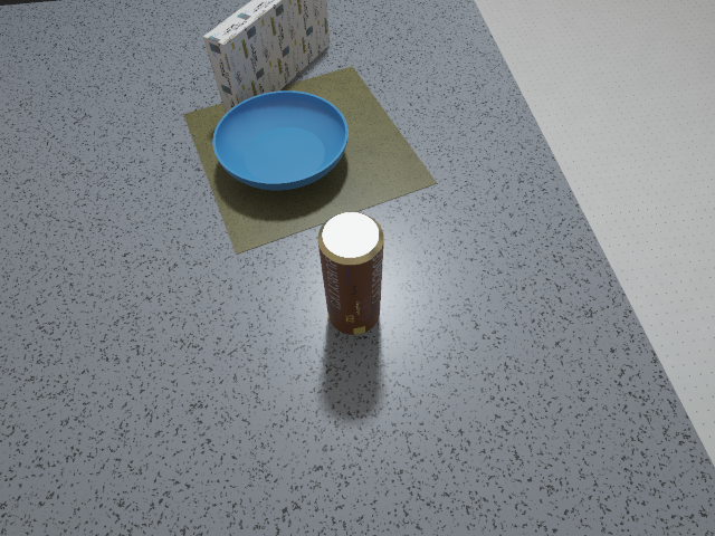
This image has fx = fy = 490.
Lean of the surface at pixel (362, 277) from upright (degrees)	0
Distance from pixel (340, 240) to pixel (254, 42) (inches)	14.1
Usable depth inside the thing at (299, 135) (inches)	1.3
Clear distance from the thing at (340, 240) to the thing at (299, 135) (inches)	5.1
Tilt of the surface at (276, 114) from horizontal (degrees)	40
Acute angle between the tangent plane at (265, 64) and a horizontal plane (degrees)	90
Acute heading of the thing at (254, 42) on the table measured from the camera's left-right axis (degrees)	58
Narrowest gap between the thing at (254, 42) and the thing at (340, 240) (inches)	11.8
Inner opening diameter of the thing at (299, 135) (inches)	6.1
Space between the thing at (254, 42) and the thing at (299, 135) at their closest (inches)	0.4
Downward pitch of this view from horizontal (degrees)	57
